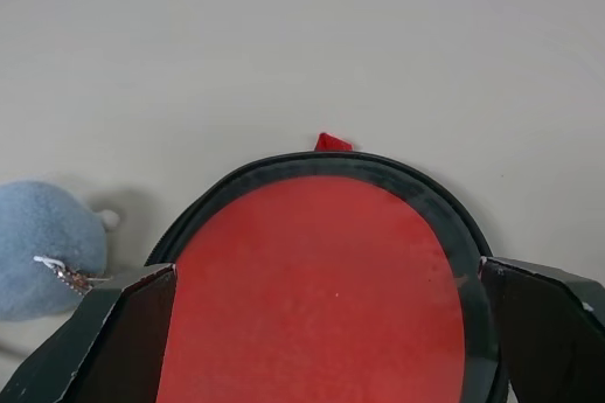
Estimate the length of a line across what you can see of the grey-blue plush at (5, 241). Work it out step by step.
Real size ≈ 7.1 cm
Edge pixels: (5, 185), (5, 320)
Size in pixels = 320 - 185 = 135 px
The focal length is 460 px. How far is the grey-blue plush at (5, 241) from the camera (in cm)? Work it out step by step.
Depth = focal length · real size / size in pixels = 460 · 7.1 / 135 = 24.2 cm
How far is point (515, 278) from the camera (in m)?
0.088
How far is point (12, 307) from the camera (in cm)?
23.2
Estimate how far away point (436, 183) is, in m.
0.229
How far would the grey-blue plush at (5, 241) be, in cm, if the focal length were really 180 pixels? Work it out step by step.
Depth = focal length · real size / size in pixels = 180 · 7.1 / 135 = 9.5 cm
